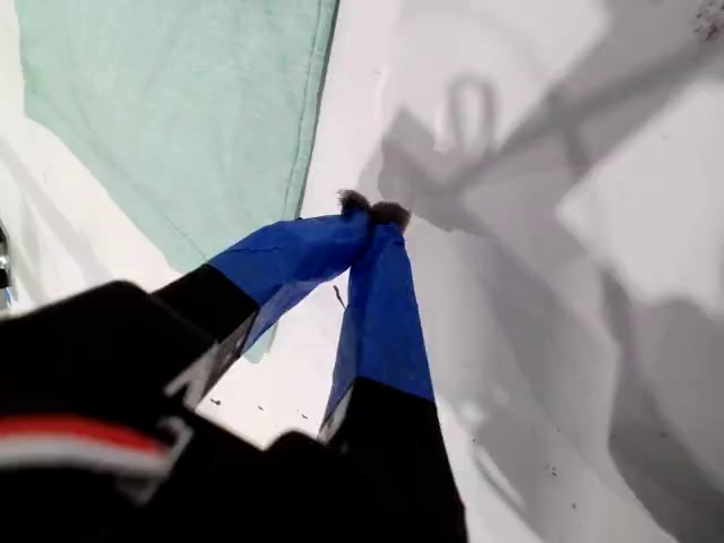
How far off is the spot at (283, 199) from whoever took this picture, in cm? 21.3 cm
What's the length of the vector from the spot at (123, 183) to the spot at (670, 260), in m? 0.294 m
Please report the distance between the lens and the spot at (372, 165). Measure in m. 0.164 m
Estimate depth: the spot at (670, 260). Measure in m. 0.107 m
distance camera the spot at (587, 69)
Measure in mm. 104 mm
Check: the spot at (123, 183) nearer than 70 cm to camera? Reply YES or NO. YES
